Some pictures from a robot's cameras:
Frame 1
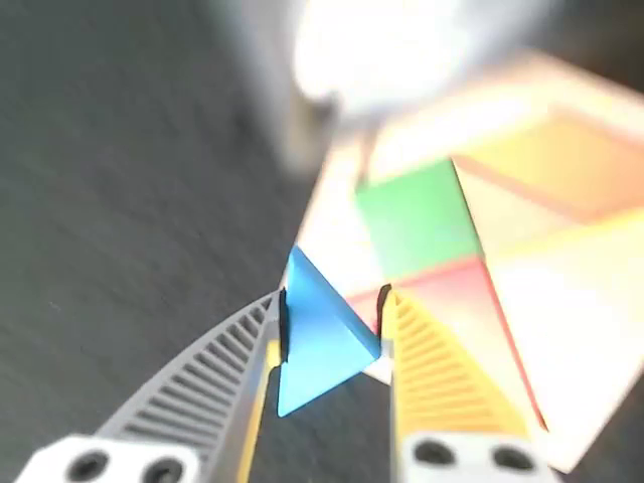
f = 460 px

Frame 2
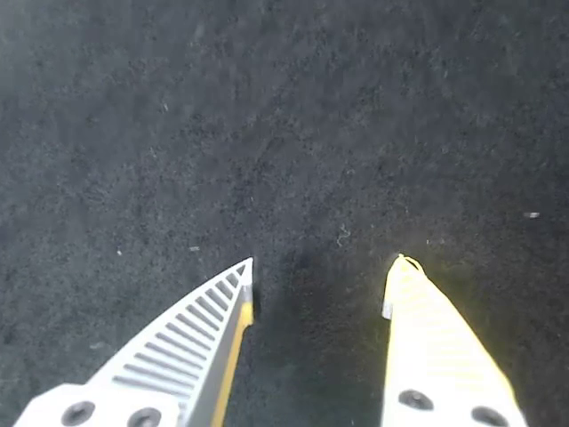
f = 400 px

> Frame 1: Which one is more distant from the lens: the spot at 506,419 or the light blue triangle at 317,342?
The light blue triangle at 317,342
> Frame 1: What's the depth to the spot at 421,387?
9.1 centimeters
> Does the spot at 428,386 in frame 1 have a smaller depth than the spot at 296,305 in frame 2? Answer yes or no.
Yes
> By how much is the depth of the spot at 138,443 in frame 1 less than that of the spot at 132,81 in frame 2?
8.1 centimeters
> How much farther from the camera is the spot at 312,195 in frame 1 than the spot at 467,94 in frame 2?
2.4 centimeters
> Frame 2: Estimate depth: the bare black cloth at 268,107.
15.3 centimeters
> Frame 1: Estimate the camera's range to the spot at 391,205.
16.2 centimeters
